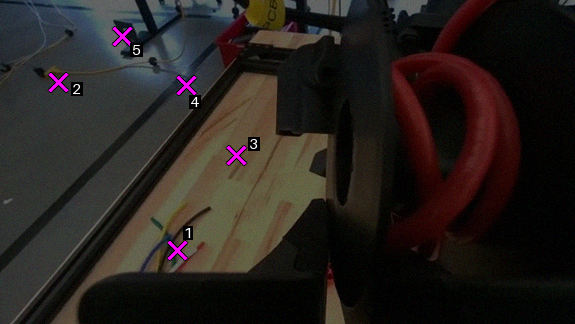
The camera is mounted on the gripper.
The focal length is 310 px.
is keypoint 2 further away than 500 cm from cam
No
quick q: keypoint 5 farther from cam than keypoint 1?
Yes
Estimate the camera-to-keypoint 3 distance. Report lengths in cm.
48
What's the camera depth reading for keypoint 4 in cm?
213
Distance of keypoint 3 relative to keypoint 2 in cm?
254
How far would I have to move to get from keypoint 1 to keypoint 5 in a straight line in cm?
292
